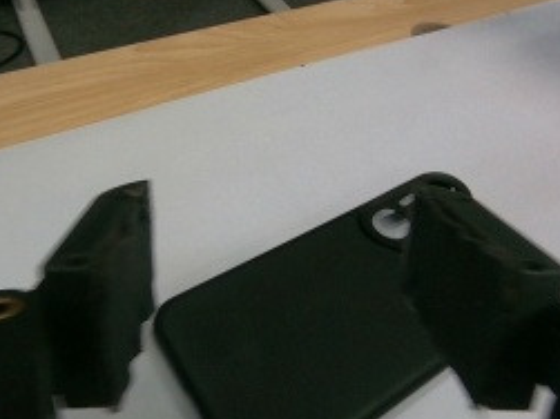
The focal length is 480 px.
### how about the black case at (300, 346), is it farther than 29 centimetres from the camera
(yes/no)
no

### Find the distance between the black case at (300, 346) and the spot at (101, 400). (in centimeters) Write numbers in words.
eleven centimetres

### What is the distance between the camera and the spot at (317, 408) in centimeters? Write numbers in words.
seventeen centimetres

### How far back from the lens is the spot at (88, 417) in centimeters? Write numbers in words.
sixteen centimetres

